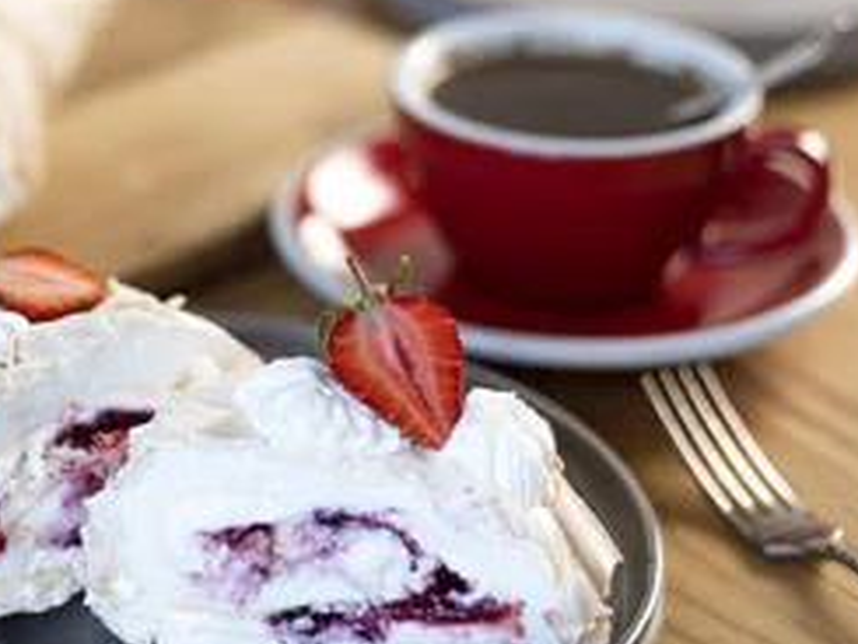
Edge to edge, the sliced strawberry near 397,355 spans 2.6 centimetres.
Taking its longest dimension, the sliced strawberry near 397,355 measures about 4.1 centimetres.
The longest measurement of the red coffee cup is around 10.5 centimetres.
